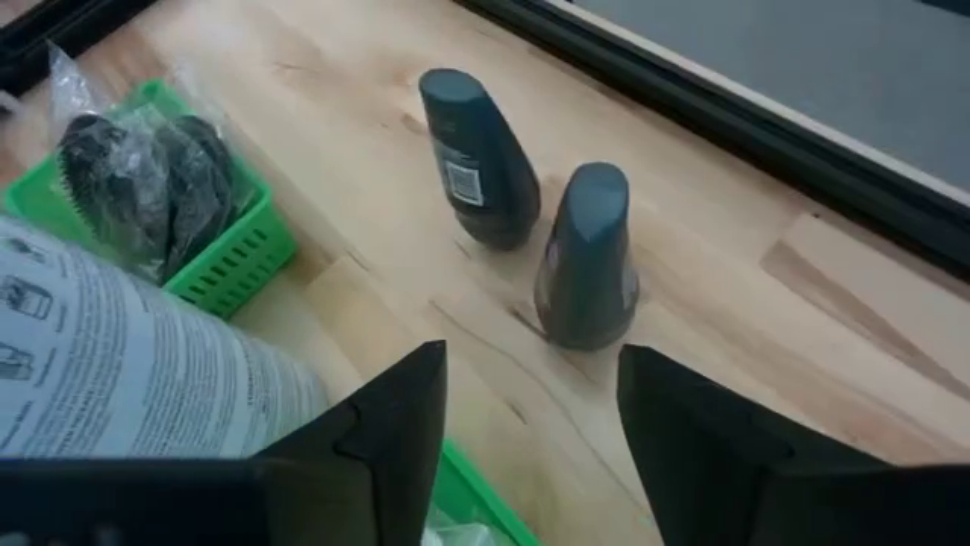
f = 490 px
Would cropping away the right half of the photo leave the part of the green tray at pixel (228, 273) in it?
yes
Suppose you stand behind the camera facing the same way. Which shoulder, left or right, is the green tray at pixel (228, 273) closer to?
left
